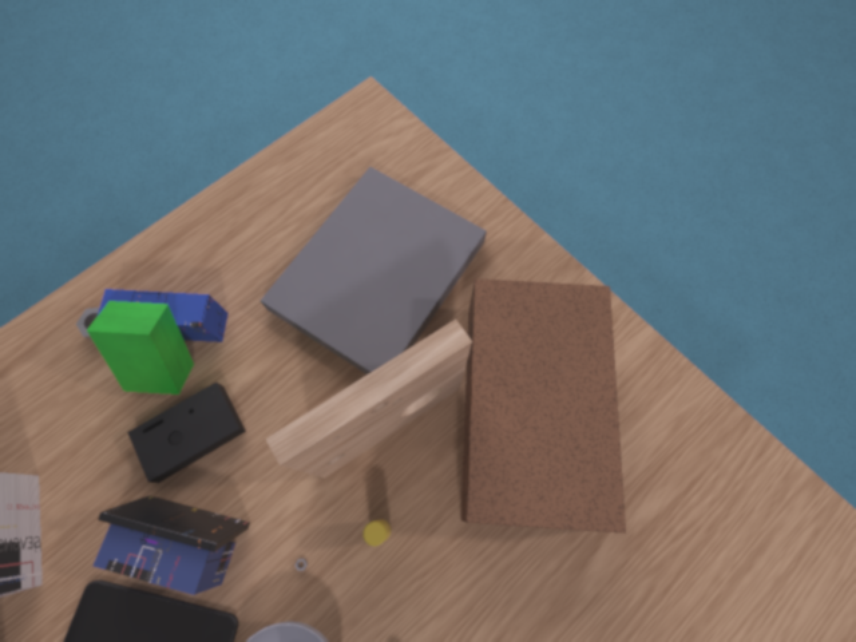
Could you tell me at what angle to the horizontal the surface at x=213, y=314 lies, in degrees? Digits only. 90
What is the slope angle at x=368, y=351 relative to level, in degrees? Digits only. 0
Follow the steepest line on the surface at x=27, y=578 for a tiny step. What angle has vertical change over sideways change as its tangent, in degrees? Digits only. 90
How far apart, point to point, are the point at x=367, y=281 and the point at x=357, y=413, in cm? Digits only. 21.4
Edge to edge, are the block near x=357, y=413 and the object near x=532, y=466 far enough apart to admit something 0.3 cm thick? yes
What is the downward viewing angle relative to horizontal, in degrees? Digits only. 70
